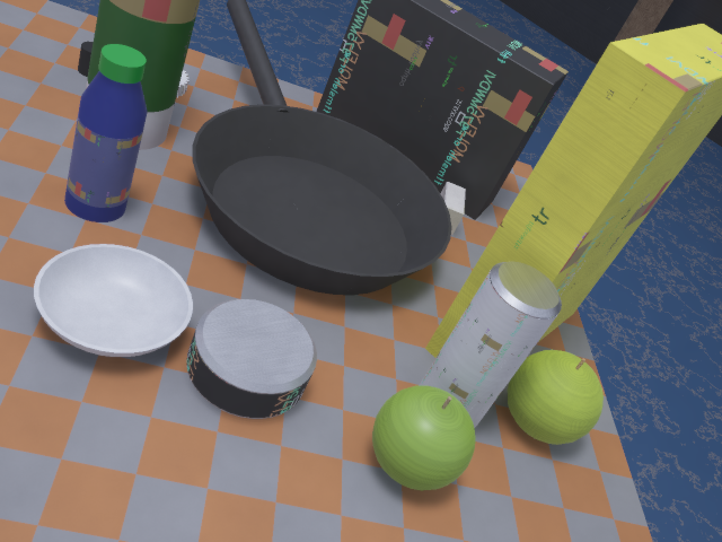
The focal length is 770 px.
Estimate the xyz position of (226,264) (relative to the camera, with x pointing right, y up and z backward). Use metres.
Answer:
(-0.108, 0.005, -0.623)

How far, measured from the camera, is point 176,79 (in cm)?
67.1

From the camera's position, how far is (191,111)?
773mm

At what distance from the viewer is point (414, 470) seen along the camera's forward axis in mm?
487

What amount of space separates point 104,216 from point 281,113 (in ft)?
0.731

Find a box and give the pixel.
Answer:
(612, 160)

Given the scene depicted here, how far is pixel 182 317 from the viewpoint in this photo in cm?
53.8

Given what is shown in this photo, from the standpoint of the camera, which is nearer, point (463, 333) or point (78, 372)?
point (78, 372)

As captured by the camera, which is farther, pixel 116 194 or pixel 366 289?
pixel 366 289

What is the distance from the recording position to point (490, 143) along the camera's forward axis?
0.770m

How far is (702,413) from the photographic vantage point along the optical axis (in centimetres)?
189.2

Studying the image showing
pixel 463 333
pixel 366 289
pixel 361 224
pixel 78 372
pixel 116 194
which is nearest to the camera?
pixel 78 372

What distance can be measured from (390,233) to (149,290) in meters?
0.256

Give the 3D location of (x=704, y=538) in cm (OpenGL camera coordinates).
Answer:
(70.7, -54.9, -157.4)

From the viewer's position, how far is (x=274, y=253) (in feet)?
1.948

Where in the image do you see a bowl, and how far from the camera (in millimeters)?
(113, 299), 547 millimeters

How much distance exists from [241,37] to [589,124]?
1.452 feet

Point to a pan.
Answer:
[314, 190]

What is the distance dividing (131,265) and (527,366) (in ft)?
0.995

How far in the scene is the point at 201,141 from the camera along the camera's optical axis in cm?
66.7
